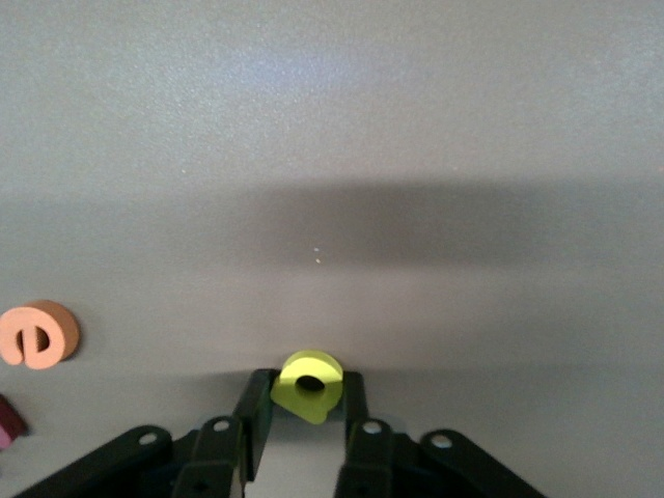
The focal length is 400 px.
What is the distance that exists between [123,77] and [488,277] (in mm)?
144

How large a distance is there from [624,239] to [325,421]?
0.429 ft

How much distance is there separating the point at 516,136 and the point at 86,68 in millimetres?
145

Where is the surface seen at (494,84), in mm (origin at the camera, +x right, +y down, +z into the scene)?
(52, -55, 131)

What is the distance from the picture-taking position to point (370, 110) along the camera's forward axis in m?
0.134

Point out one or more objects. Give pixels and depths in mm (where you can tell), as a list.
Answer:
- dark red letter [9, 420]
- yellow letter [307, 386]: 154 mm

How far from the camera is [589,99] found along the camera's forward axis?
0.431 ft

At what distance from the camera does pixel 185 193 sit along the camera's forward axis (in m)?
0.141

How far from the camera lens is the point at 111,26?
129 millimetres

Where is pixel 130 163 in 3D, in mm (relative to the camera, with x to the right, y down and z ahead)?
(-71, -30, 139)

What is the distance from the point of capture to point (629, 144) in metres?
0.134

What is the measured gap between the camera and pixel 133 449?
0.105 m

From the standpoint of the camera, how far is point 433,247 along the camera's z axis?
0.144 m

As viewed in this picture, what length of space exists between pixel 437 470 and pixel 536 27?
0.136 m

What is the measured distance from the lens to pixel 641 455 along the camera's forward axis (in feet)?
0.529

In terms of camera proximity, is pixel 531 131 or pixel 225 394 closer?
pixel 531 131

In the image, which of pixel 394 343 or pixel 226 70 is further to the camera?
pixel 394 343
